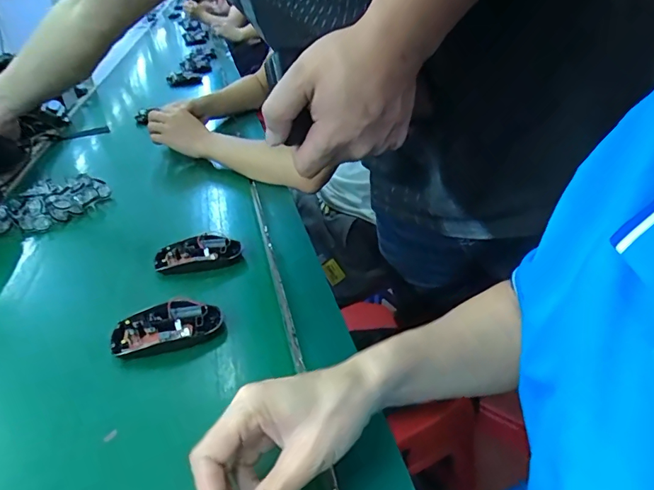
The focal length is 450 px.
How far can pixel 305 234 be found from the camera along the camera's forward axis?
24.02 inches

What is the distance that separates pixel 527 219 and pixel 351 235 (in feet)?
1.56

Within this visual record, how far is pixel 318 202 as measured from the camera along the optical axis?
3.202 ft

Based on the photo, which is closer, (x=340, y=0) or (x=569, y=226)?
(x=569, y=226)

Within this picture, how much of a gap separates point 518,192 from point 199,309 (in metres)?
0.35

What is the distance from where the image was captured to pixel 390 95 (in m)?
0.34

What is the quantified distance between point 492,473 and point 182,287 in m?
0.82

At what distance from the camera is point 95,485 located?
348mm

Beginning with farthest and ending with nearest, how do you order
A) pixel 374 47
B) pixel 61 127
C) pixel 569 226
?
pixel 61 127 > pixel 374 47 > pixel 569 226

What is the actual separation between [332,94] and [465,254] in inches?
13.30

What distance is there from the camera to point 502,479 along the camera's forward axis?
0.96 metres

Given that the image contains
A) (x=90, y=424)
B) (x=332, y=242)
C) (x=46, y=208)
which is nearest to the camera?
(x=90, y=424)

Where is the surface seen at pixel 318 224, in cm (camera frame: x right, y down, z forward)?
(-1.8, -4.2, 93.3)

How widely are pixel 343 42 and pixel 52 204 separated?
0.56m

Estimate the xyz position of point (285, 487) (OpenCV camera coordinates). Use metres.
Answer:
(-0.024, 0.138, 0.254)

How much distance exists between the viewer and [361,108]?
32.9cm

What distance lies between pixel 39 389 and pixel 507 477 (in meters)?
0.92

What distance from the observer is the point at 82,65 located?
747mm

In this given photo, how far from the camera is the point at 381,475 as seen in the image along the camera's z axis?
314 mm

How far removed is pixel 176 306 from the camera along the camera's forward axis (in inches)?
17.89

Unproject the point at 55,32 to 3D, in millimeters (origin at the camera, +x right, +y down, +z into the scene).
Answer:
(-393, -307, 646)

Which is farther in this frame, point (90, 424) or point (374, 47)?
point (90, 424)

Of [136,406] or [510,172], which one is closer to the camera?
[136,406]
